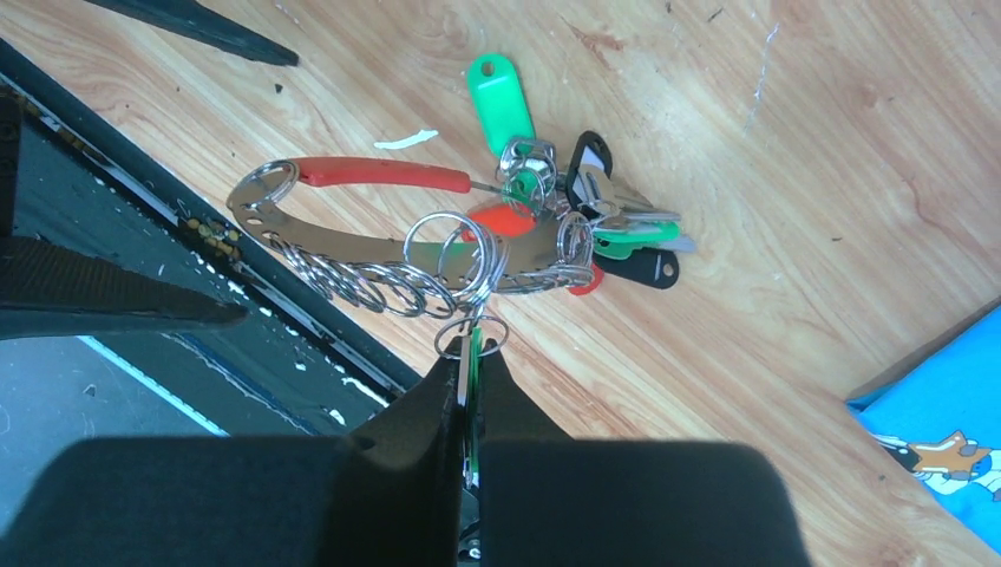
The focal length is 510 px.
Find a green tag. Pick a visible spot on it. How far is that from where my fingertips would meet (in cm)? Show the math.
Where the fingertips would meet: at (475, 347), depth: about 14.9 cm
Green tag: at (491, 76), depth: about 22.6 cm
Ahead = object depth - fingertip depth = 22.6 - 14.9 = 7.7 cm
Right of the fingertips: about 0.4 cm
Down from the fingertips: about -11.0 cm
Total distance = sqrt(ahead^2 + right^2 + down^2) = sqrt(7.7^2 + 0.4^2 + (-11.0)^2) = 13.4 cm
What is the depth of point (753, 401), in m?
0.281
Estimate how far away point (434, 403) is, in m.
0.093
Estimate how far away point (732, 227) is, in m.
0.241
